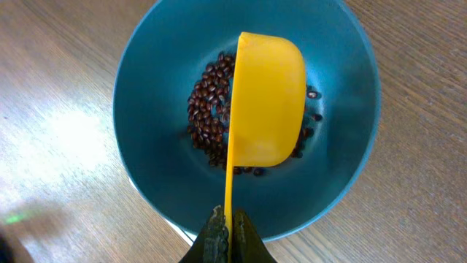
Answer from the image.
How far back from the lens is the yellow scoop at <270, 79>?
Answer:
I'd say 0.107 metres.
Still short of the teal-blue bowl at <187, 29> after the jaws advance 0.07 metres straight ahead? Answer yes or no.
Answer:
yes
Is the yellow scoop at <270, 79> located on the left relative to the gripper in this image? Answer yes or no.
Answer:
no
